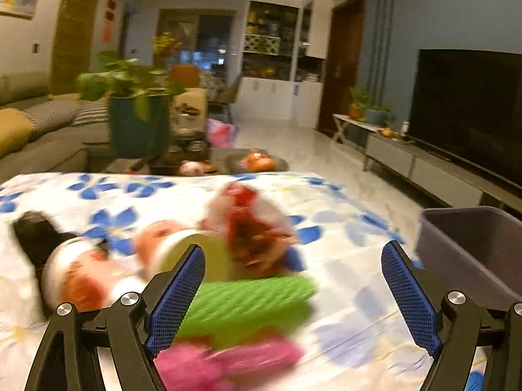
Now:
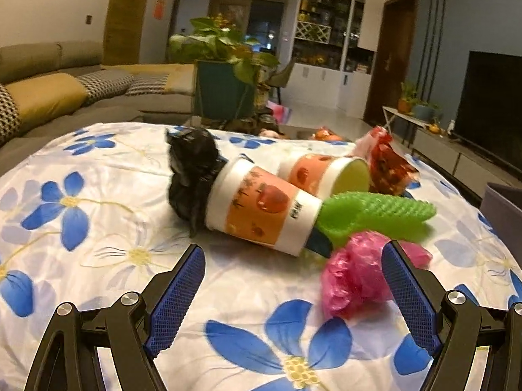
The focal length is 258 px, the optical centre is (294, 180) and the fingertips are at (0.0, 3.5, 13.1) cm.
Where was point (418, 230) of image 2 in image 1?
[294, 314]
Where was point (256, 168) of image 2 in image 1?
[85, 253]
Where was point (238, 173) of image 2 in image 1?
[61, 264]
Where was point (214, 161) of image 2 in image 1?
[58, 242]
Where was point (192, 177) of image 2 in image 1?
[36, 261]
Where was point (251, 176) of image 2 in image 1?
[72, 267]
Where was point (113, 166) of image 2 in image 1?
[7, 236]
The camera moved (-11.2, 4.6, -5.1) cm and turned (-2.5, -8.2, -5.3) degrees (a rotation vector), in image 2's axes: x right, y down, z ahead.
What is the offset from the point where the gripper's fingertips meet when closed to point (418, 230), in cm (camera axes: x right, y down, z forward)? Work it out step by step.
Match in image 1: (294, 314)
Lens distortion: too large to triangulate
Depth ≈ 22.8 cm
Right of the camera ≈ 12.2 cm
Down from the camera ≈ 4.9 cm
From the fingertips = (right, down, depth) - fingertips = (12.2, 4.9, 22.8) - (0.0, 3.5, 13.1) = (12.2, 1.4, 9.7) cm
Would the fingertips close on that exact spot? no
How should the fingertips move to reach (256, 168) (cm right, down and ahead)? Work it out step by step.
Match in image 1: (85, 253)
Lens distortion: too large to triangulate
Depth ≈ 21.4 cm
Right of the camera = (x - centre x) × depth / focal length = (256 - 294) × 21.4 / 258 = -3.2 cm
Down from the camera = (y - centre y) × depth / focal length = (168 - 180) × 21.4 / 258 = -1.0 cm
From the fingertips = (right, down, depth) - fingertips = (-3.2, -1.0, 21.4) - (0.0, 3.5, 13.1) = (-3.2, -4.5, 8.3) cm
Would the fingertips close on that exact spot? no
